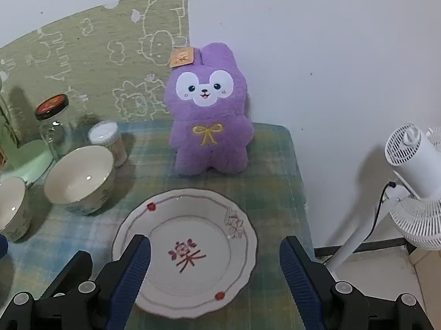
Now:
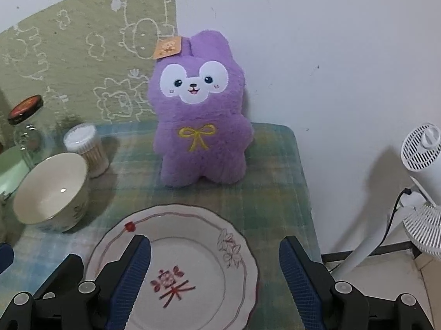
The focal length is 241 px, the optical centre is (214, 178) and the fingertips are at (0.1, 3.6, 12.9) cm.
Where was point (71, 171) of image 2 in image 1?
[97, 161]
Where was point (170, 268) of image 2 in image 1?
[185, 240]
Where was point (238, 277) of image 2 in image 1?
[241, 245]
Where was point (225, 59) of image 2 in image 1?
[231, 69]
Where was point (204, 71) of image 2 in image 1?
[213, 78]
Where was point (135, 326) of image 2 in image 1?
[155, 289]
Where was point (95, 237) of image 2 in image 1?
[118, 218]
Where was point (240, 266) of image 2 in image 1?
[243, 237]
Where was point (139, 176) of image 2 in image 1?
[154, 167]
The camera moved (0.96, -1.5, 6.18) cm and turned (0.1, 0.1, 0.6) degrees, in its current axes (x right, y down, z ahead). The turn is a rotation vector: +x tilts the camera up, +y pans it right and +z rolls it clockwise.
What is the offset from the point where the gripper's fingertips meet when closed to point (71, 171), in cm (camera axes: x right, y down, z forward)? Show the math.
Match in image 1: (97, 161)
Lens distortion: too large to triangulate
Depth by eye ≈ 29.3 cm
Right of the camera ≈ -20.0 cm
Down from the camera ≈ -0.9 cm
From the fingertips = (right, down, depth) − fingertips = (-20.0, -0.9, 29.3) − (0.1, 3.6, 12.9) = (-20.1, -4.5, 16.4) cm
Between the fingers? no
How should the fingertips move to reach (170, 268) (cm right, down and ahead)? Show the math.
Match in image 1: (185, 240)
Lens distortion: too large to triangulate
Depth by eye ≈ 24.3 cm
Right of the camera ≈ -4.8 cm
Down from the camera ≈ 9.7 cm
From the fingertips = (right, down, depth) − fingertips = (-4.8, 9.7, 24.3) − (0.1, 3.6, 12.9) = (-4.9, 6.1, 11.4) cm
Between the fingers? no
